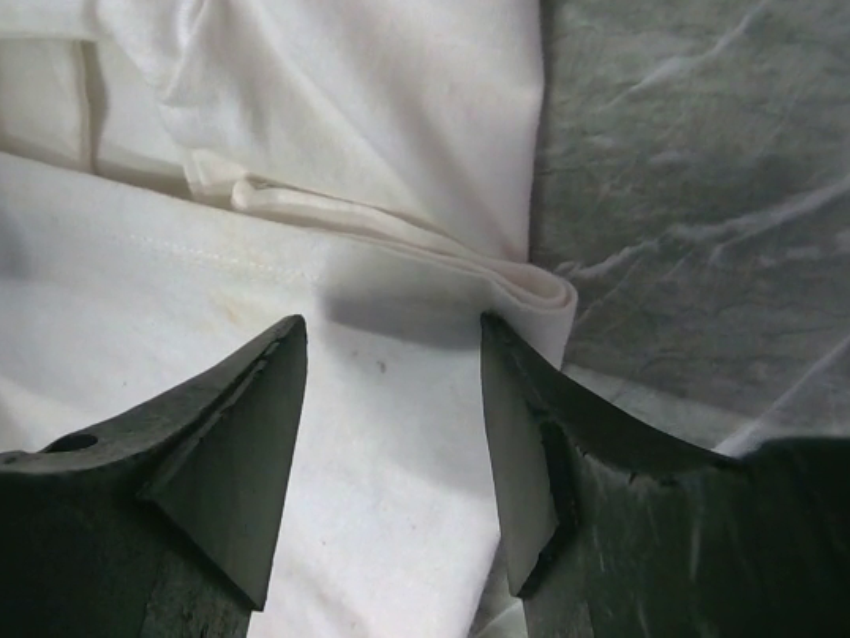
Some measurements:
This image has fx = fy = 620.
fingertips to the cloth @ column 297, row 57 under 100 millimetres? Reply YES or NO.
YES
